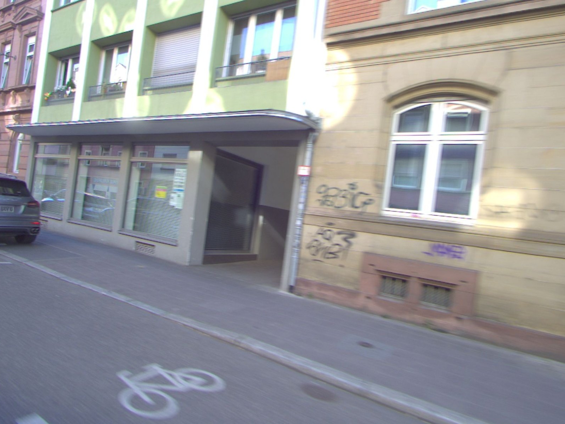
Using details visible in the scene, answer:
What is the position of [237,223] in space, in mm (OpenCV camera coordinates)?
(-2043, 499, 15692)

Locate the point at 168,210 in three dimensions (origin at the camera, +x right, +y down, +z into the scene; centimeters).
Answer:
(-330, -4, 1012)

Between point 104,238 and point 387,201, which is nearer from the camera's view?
point 387,201

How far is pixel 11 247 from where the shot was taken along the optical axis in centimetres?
862

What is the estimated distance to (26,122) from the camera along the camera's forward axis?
46.4ft

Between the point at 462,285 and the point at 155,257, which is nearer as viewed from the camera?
the point at 462,285

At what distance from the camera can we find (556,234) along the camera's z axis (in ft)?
16.5

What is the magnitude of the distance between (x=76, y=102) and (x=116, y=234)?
494 centimetres

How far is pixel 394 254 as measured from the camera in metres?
6.12

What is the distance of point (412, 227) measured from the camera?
5.99 m

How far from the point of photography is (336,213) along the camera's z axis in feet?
22.4

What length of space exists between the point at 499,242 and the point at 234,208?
1137 centimetres

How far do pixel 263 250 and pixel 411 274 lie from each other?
6.27m

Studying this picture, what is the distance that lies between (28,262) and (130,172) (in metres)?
3.95

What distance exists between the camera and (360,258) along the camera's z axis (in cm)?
645

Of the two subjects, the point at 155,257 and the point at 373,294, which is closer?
the point at 373,294

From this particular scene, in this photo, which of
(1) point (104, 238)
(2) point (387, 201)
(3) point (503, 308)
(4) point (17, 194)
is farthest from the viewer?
(1) point (104, 238)

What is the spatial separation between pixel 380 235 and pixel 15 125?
13033 millimetres

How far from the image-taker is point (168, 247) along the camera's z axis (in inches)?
361

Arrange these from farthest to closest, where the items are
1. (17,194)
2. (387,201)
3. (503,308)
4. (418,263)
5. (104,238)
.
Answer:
(104,238), (17,194), (387,201), (418,263), (503,308)

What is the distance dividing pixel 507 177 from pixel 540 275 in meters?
1.48

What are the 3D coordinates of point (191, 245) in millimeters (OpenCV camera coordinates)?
(-2301, 824, 8807)

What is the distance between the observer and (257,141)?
26.2 feet
